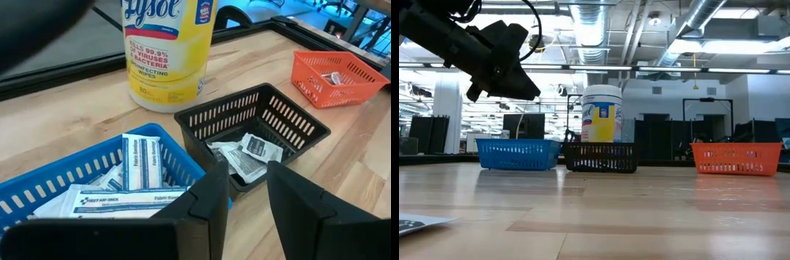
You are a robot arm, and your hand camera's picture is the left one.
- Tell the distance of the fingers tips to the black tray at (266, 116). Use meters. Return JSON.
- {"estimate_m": 0.253}
